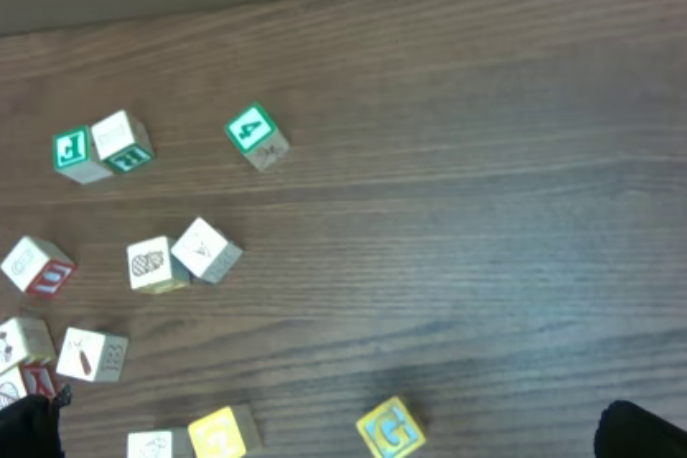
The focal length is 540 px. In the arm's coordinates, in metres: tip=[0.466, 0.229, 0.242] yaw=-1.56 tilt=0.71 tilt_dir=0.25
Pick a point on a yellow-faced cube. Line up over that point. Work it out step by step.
Yellow-faced cube: pixel (391, 432)
Where the gripper would land: (421, 388)
Gap right in the picture ≈ -0.015 m
Gap up in the picture ≈ -0.023 m
Picture right, in the arm's axes = (cos(yaw), sin(yaw)) = (cos(-1.56), sin(-1.56)) = (0.011, -1.000)
Picture up, in the arm's axes = (-sin(yaw), cos(yaw)) = (1.000, 0.011)
Move = gap right × picture right + gap up × picture up = -0.015 × (0.011, -1.000) + (-0.023) × (1.000, 0.011) = (-0.023, 0.015) m
Goal = tip + move = (0.466, 0.229) + (-0.023, 0.015) = (0.443, 0.244) m
Length of the move = √((-0.023)² + 0.015²) = 0.027 m
Lined up already (within 0.02 m)? 0.027 ≥ 0.02, so no
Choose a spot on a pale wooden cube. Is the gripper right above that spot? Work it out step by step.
Pale wooden cube: pixel (208, 256)
Where the gripper would land: (421, 388)
Gap right in the picture ≈ -0.134 m
Gap up in the picture ≈ 0.082 m
Picture right, in the arm's axes = (cos(yaw), sin(yaw)) = (cos(-1.56), sin(-1.56)) = (0.011, -1.000)
Picture up, in the arm's axes = (-sin(yaw), cos(yaw)) = (1.000, 0.011)
Move = gap right × picture right + gap up × picture up = -0.134 × (0.011, -1.000) + 0.082 × (1.000, 0.011) = (0.081, 0.135) m
Goal = tip + move = (0.466, 0.229) + (0.081, 0.135) = (0.547, 0.364) m
Length of the move = √(0.081² + 0.135²) = 0.157 m
Lined up (within 0.02 m)? 0.157 ≥ 0.02, so no
